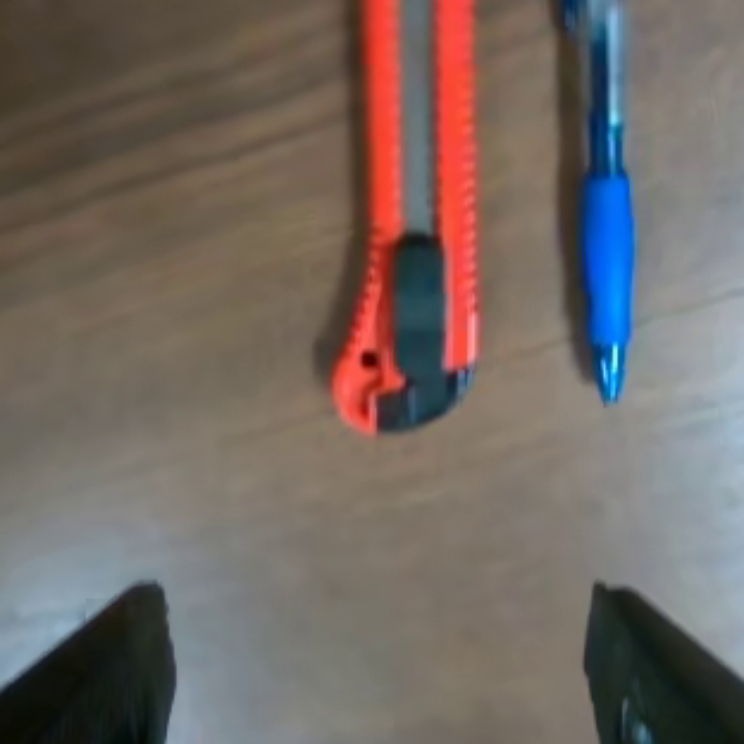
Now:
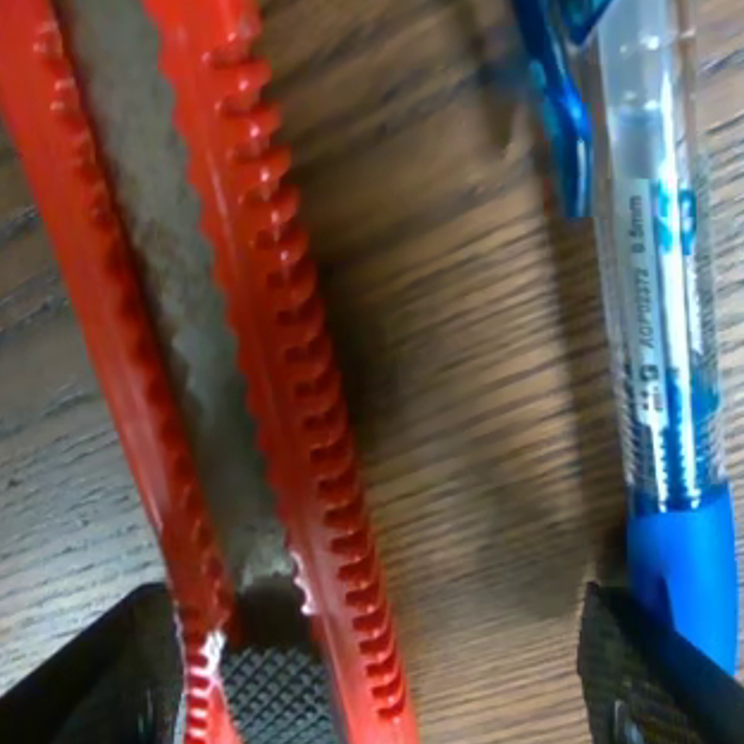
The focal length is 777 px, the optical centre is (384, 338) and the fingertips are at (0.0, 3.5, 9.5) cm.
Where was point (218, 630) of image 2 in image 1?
[390, 245]
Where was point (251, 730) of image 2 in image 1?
[402, 301]
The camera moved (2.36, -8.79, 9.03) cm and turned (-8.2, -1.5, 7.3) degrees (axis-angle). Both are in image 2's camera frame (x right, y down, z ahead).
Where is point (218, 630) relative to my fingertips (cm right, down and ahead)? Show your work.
In image 1: (390, 245)
Lens distortion: small
Without the rotation = (390, 245) rotated by (8.2, 1.5, -7.3) degrees = (391, 128)
Shift in y = 128 - 630 = -502 px
Pixels from centre = 128 - 338 = -210 px
Depth = (focal length · move down - pixels from centre · move ahead) / shift = (777 · (-8.79) - (-210) · 9.03) / (-502) = (-6829.83 - (-1896.3)) / (-502) = -4933.53 / (-502) = 9.8 cm
Right of the camera = (x - centre x) · depth / focal length = (218 - 384) · 9.8 / 777 = -2.1 cm
Down from the camera = (y - centre y) · depth / focal length = (630 - 338) · 9.8 / 777 = 3.7 cm
Offset = (right, down, depth) - fingertips = (-2.1, 3.7, 9.8) - (0.0, 3.5, 9.5) = (-2.1, 0.2, 0.3) cm
Between the fingers? maybe
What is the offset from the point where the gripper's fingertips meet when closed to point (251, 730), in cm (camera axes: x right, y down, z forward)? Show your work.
In image 1: (402, 301)
Lens distortion: small
Without the rotation = (402, 301) rotated by (8.2, 1.5, -7.3) degrees = (411, 185)
Shift in y = 185 - 730 = -545 px
Pixels from centre = 185 - 338 = -153 px
Depth = (focal length · move down - pixels from centre · move ahead) / shift = (777 · (-8.79) - (-153) · 9.03) / (-545) = (-6829.83 - (-1381.59)) / (-545) = -5448.24 / (-545) = 10.0 cm
Right of the camera = (x - centre x) · depth / focal length = (251 - 384) · 10.0 / 777 = -1.7 cm
Down from the camera = (y - centre y) · depth / focal length = (730 - 338) · 10.0 / 777 = 5.0 cm
Offset = (right, down, depth) - fingertips = (-1.7, 5.0, 10.0) - (0.0, 3.5, 9.5) = (-1.7, 1.5, 0.5) cm
Between the fingers? maybe
